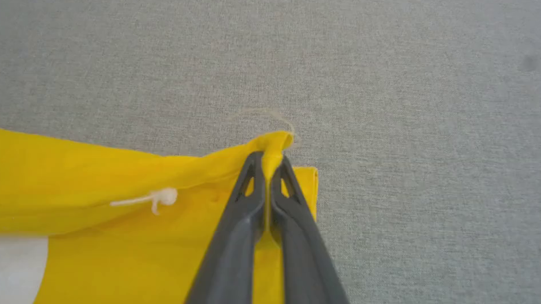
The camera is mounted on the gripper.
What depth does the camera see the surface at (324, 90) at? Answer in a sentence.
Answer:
Measured from the camera, the surface at (324, 90) is 19.9 centimeters away.
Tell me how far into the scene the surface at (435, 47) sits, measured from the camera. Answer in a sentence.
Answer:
The z-distance from the camera to the surface at (435, 47) is 23.0 centimeters.
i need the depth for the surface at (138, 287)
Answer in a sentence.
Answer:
In this image, the depth of the surface at (138, 287) is roughly 13.6 centimeters.
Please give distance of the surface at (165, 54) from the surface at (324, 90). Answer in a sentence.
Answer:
The estimated distance from the surface at (324, 90) to the surface at (165, 54) is 12.3 centimeters.
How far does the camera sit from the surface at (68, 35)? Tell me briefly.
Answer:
The surface at (68, 35) sits 21.3 centimeters from the camera.
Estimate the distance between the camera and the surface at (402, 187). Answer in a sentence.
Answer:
Seen from the camera, the surface at (402, 187) lies at a depth of 17.2 centimeters.
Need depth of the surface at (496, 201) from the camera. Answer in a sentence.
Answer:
The camera sees the surface at (496, 201) at a depth of 17.5 centimeters.
